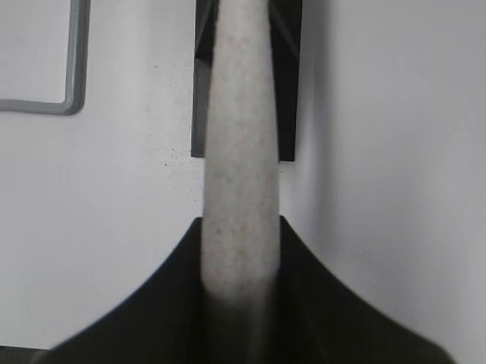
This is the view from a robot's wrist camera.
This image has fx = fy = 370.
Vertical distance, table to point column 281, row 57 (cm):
1.6
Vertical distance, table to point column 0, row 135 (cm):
0.0
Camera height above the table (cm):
28.3
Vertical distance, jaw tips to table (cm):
16.3
